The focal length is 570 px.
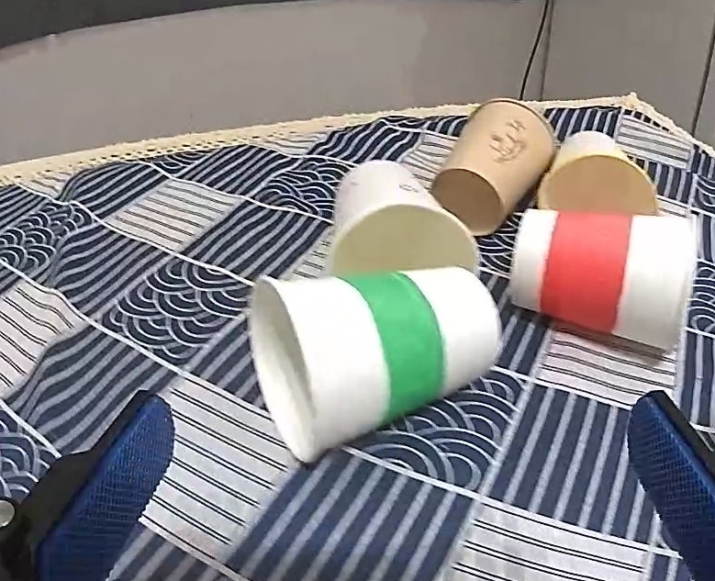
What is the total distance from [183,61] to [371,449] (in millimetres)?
922

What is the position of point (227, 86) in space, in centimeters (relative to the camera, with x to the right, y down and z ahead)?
(-25.0, -37.8, 99.7)

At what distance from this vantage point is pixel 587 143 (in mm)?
321

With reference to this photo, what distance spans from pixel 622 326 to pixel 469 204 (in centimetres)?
13.0

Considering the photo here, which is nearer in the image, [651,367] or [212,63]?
[651,367]

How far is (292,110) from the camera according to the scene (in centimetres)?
105.8

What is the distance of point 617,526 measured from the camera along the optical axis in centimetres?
20.0

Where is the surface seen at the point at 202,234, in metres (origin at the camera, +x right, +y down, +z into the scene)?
(-0.102, -0.035, 0.361)

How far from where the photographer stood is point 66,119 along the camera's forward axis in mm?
958

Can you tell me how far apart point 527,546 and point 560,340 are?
122mm

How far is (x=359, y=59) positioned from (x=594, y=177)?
810 mm

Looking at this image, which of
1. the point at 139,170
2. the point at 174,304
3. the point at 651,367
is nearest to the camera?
the point at 651,367

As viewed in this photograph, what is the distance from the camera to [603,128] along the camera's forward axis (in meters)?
0.475

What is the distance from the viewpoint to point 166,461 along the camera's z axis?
11.3 centimetres

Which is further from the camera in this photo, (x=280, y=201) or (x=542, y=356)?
(x=280, y=201)

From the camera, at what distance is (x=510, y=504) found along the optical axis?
0.212m

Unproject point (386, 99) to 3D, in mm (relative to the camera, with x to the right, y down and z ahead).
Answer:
(56, -381, 1086)

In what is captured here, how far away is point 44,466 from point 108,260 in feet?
0.511

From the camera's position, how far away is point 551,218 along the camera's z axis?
0.274 m

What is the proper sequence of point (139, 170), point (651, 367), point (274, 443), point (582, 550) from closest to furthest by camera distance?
1. point (582, 550)
2. point (274, 443)
3. point (651, 367)
4. point (139, 170)

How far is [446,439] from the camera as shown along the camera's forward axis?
239mm

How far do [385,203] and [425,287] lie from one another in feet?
0.150
